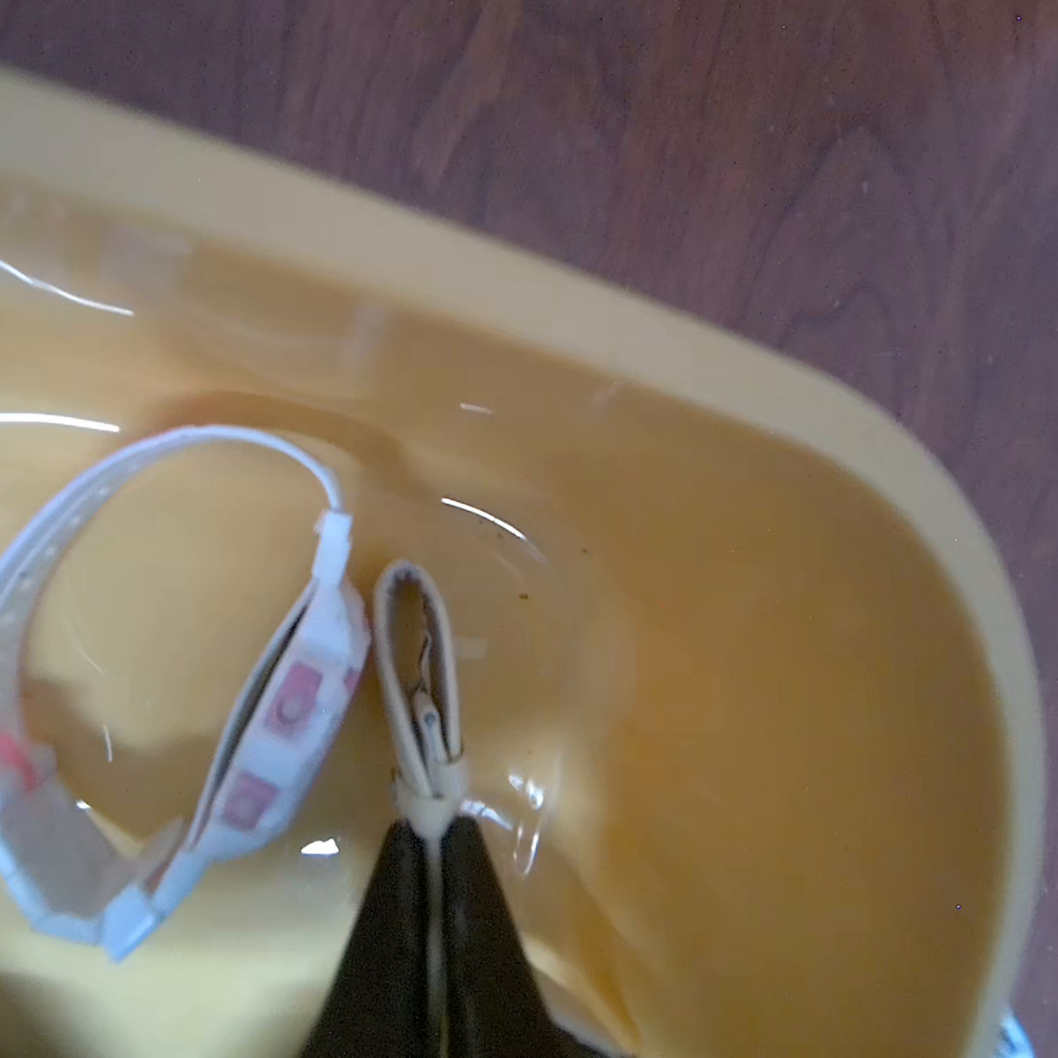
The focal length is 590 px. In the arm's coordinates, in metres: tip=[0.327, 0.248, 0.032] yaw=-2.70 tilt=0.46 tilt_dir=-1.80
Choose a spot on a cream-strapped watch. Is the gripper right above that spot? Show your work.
Cream-strapped watch: at (392, 678)
Spot straight below the gripper: (419, 799)
Error right in the picture ~ -0.007 m
Error up in the picture ~ 0.025 m
Picture right, in the arm's axes = (cos(yaw), sin(yaw)) = (cos(-2.70), sin(-2.70)) = (-0.904, -0.427)
Picture up, in the arm's axes = (-sin(yaw), cos(yaw)) = (0.427, -0.904)
Move = error right * picture right + error up * picture up = -0.007 * (-0.904, -0.427) + 0.025 * (0.427, -0.904) = (0.017, -0.020) m
New position = tip + move = (0.327, 0.248) + (0.017, -0.020) = (0.344, 0.228) m
Distance to move = sqrt(0.017**2 + (-0.020)**2) = 0.026 m
Lined up (within 0.02 m)? 0.026 >= 0.02, so no
